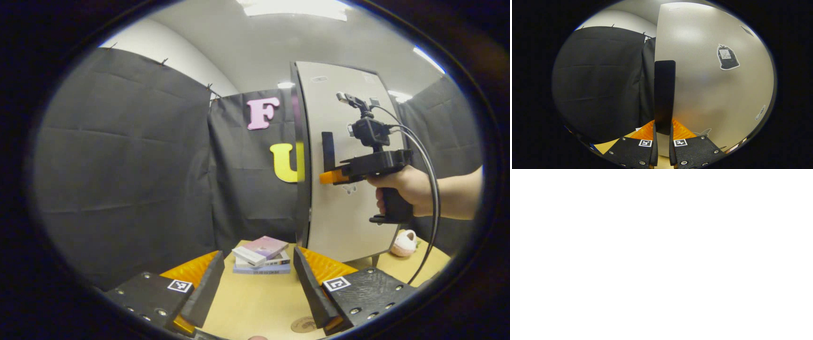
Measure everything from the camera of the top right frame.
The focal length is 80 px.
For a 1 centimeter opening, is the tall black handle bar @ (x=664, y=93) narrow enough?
Nope.
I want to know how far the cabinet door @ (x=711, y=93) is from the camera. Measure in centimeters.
About 11.2 centimeters.
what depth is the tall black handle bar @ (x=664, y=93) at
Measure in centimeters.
About 11.3 centimeters.
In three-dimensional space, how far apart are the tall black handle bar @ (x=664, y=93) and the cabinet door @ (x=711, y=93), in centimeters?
About 8.4 centimeters.
